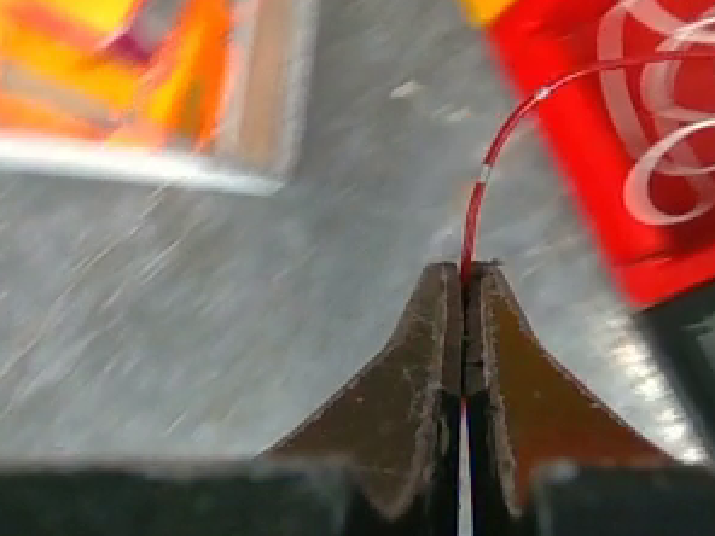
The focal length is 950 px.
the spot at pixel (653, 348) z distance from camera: 0.336 meters
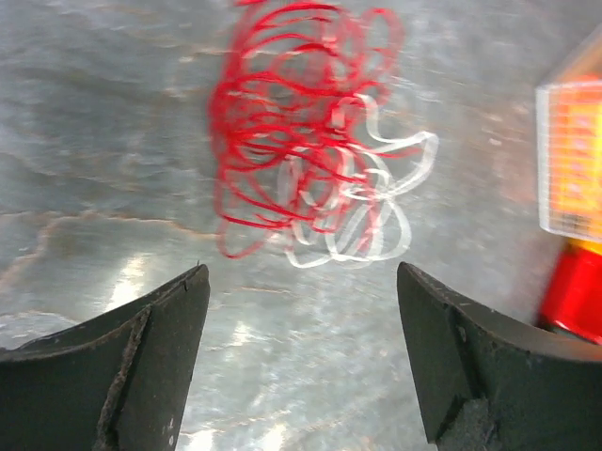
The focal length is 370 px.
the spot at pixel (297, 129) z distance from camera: 0.215 meters
